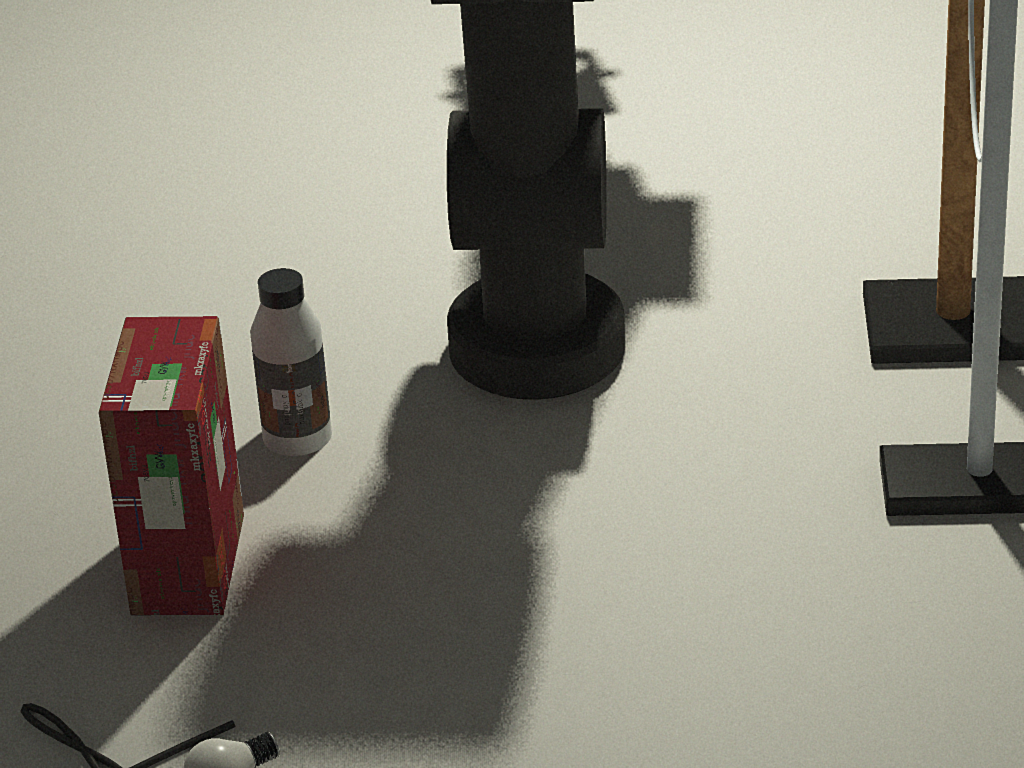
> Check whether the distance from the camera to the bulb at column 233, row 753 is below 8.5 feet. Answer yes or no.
Yes
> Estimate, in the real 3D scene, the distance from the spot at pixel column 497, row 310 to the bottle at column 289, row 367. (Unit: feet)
0.5 feet
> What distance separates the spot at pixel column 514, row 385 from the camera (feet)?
6.8 feet
